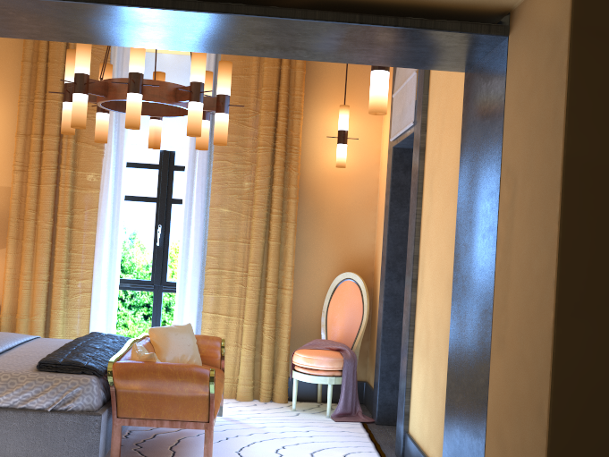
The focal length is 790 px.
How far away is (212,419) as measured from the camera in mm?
4588

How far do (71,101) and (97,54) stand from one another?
6.30ft

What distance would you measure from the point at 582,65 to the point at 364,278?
4869mm

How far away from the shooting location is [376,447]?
5.41m

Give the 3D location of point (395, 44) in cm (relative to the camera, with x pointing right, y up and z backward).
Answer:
(34, 68, -294)

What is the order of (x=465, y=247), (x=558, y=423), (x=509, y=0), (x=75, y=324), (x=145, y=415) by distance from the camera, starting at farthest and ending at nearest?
(x=75, y=324), (x=145, y=415), (x=465, y=247), (x=509, y=0), (x=558, y=423)

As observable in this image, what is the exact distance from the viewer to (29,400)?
438 centimetres

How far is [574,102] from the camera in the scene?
219 centimetres

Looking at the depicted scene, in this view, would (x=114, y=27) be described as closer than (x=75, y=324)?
Yes

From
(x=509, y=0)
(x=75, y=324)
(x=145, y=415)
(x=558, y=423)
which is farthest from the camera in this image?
(x=75, y=324)

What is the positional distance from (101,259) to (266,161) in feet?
5.33

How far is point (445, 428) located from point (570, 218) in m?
1.38

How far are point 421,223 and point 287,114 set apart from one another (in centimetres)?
213

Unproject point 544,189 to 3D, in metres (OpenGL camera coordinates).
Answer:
(0.70, 0.11, -2.31)

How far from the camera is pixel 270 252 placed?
6.72m

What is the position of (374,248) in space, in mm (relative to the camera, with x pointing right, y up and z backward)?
(614, -173, -6987)

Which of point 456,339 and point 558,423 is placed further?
point 456,339

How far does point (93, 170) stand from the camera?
6697mm

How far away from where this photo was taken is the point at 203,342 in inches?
236

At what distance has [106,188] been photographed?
6.70 meters

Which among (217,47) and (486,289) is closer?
(486,289)

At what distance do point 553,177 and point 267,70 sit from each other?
476 centimetres

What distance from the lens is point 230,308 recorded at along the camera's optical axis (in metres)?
6.77
